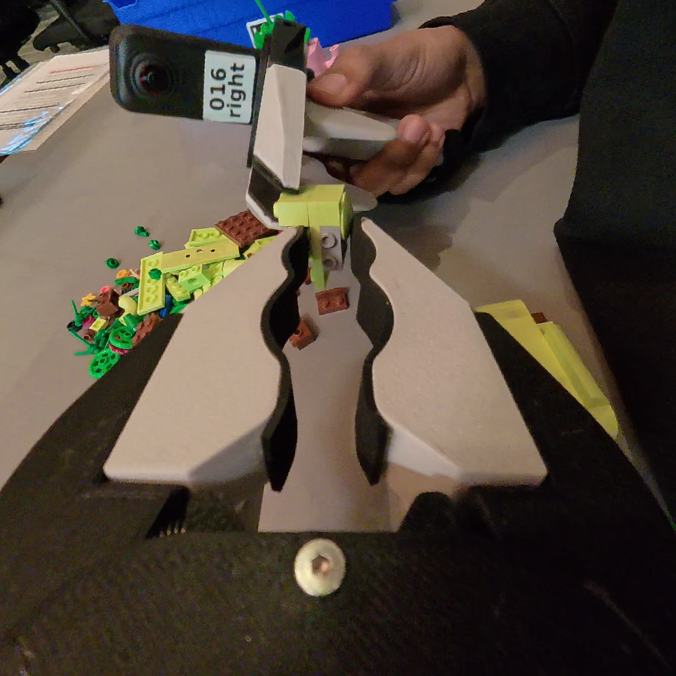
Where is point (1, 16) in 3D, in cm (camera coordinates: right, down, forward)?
(-167.2, -159.9, 188.1)

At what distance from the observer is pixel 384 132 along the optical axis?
0.167 metres

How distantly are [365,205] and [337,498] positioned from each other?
0.411 ft

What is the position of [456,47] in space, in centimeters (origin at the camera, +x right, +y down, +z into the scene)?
(7.1, -17.3, 23.4)

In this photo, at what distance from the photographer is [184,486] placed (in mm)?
66

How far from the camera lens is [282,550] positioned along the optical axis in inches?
2.21

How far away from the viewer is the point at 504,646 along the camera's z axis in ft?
0.164

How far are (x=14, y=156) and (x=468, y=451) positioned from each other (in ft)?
1.893

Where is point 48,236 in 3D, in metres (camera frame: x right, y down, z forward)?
(-0.238, -0.085, 0.340)

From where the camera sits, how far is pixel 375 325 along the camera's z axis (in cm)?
10.2

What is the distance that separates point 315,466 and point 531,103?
0.262m

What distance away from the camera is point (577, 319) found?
8.03 inches

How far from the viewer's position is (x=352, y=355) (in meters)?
0.219

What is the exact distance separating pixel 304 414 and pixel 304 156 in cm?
13.1

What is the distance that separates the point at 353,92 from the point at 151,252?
18.6 centimetres

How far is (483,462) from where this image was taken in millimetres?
70

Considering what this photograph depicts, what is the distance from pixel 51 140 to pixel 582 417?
57.3cm

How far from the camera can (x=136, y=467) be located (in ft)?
0.223
